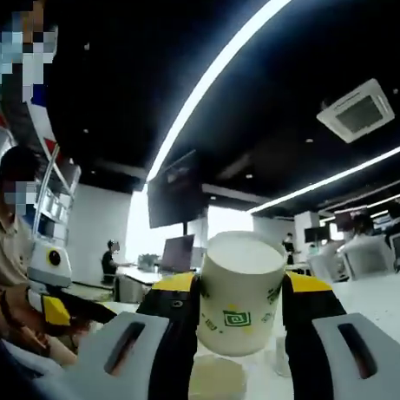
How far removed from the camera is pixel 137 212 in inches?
205.90

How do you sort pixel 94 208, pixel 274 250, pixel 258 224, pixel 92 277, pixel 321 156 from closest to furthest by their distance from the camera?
pixel 274 250, pixel 321 156, pixel 92 277, pixel 94 208, pixel 258 224

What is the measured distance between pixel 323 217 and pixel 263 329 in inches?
274.27

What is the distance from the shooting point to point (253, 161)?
3.630 metres

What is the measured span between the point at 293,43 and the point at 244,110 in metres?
1.290

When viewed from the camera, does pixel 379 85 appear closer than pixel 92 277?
Yes

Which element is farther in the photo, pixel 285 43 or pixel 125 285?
pixel 125 285

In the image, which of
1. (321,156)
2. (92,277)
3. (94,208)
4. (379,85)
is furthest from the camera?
(94,208)

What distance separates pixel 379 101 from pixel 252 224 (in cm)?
529.2

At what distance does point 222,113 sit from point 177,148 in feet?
4.211

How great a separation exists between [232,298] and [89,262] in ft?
17.465

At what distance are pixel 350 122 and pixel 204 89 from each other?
1.990m

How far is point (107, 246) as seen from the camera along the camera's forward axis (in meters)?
4.500

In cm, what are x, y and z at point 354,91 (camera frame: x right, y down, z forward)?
(170.7, -127.5, 126.5)

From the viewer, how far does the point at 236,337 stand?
96 millimetres

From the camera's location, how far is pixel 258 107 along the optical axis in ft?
7.711

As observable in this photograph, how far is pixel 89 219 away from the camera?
4.535 m

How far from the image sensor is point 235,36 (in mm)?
1122

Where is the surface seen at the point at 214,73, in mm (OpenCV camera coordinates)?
(89, -1301, 1570)

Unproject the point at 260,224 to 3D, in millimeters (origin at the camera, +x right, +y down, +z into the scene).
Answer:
(2042, 885, 6060)

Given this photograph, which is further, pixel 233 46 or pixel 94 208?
pixel 94 208

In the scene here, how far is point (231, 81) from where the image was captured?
2015 millimetres

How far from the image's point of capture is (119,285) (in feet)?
8.468
